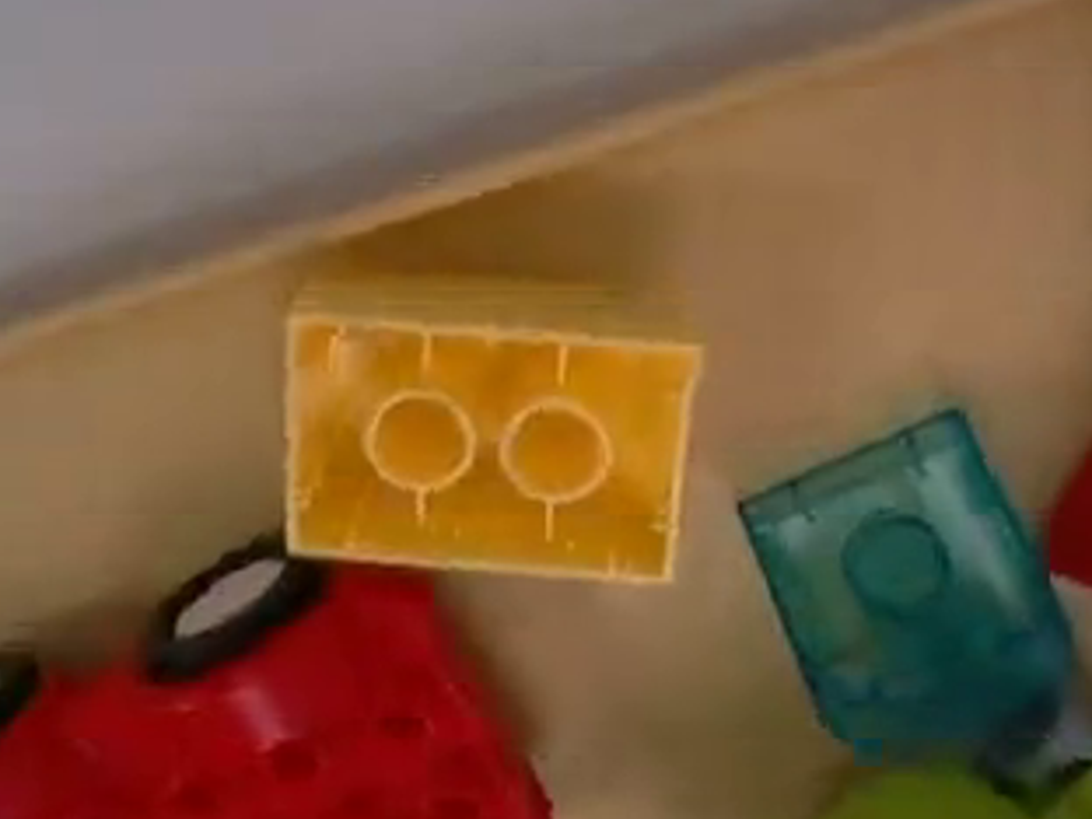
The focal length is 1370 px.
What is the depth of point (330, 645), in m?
0.174
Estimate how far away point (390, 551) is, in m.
0.169
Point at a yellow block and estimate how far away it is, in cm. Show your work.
Pixel: (491, 432)
Opposite edges: (284, 415), (689, 440)
Size in pixels = sqrt((689 - 284)^2 + (440 - 415)^2) = 406 px
Real size: about 4.9 cm
Depth = focal length * real size / size in pixels = 1370 * 4.9 / 406 = 16.5 cm
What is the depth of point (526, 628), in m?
0.199
